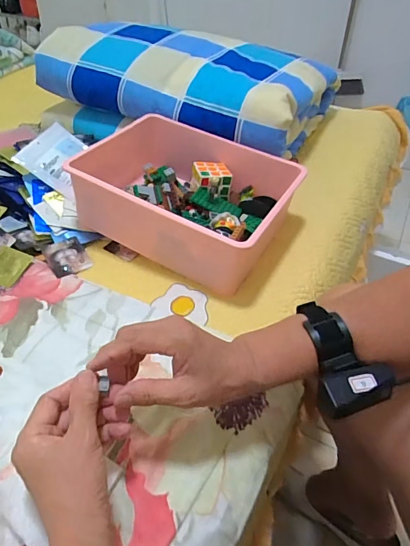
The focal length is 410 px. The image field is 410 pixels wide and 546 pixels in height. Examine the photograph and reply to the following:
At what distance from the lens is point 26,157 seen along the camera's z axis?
0.67 metres

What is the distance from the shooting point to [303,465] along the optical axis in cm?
87.9

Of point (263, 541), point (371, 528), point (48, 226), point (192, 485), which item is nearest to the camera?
point (192, 485)

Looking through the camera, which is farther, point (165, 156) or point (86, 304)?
point (165, 156)

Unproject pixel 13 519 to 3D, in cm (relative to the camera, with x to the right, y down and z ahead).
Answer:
(-15.8, 19.8, 35.1)

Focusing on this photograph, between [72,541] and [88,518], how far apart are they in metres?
0.02

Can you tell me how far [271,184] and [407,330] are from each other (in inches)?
13.84

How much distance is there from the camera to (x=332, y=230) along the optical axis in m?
0.71

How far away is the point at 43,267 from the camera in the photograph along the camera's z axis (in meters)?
0.61

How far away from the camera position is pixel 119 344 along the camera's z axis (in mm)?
358

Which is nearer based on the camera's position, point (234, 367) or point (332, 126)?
point (234, 367)

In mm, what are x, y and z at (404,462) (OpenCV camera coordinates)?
(205, 194, 468)

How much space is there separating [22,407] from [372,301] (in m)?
0.38

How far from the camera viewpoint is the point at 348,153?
888 millimetres

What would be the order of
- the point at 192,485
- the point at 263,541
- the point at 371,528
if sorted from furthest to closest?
the point at 371,528
the point at 263,541
the point at 192,485

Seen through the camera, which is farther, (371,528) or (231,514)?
(371,528)

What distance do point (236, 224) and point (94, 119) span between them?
0.43m

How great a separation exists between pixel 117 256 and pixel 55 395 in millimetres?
313

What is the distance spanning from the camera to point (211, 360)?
365mm

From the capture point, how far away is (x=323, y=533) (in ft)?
2.58

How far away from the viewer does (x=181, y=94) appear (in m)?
0.71

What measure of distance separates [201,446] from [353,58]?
1.88 metres

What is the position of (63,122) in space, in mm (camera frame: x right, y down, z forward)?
(-302, -324, 836)
